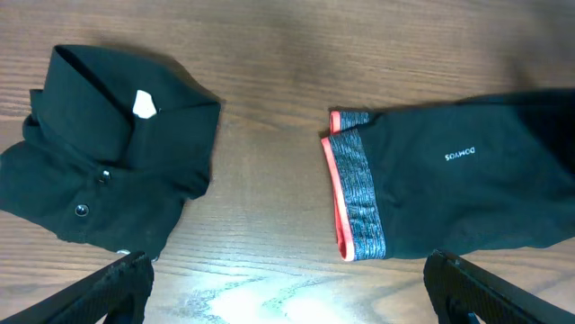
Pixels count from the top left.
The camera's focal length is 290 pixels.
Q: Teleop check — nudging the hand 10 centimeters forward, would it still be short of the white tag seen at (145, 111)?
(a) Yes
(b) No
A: (a) Yes
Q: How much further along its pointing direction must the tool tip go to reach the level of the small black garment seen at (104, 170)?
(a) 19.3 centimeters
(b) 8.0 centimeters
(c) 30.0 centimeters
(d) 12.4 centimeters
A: (a) 19.3 centimeters
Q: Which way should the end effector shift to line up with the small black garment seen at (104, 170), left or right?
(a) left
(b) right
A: (a) left
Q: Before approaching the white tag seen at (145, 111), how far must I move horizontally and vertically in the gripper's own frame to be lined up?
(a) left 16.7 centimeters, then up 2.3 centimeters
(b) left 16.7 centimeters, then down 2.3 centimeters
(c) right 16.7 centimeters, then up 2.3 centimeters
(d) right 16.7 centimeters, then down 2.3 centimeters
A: (b) left 16.7 centimeters, then down 2.3 centimeters
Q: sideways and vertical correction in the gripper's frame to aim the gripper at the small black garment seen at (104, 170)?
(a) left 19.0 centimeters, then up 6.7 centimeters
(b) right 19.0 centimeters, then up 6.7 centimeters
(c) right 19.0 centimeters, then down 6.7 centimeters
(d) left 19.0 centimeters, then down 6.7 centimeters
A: (d) left 19.0 centimeters, then down 6.7 centimeters
